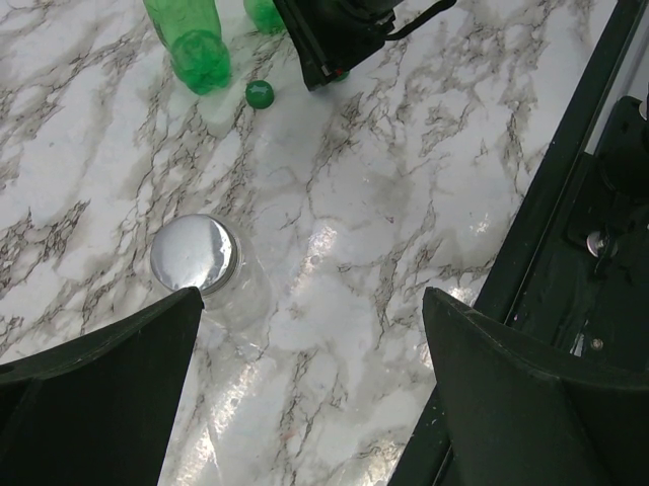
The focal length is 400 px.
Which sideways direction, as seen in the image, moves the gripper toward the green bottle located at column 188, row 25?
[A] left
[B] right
[A] left
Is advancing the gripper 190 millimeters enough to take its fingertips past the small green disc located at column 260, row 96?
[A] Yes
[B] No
[B] No
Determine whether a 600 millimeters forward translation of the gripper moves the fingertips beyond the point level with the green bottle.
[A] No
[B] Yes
[B] Yes
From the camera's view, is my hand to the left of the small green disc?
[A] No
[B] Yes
[A] No
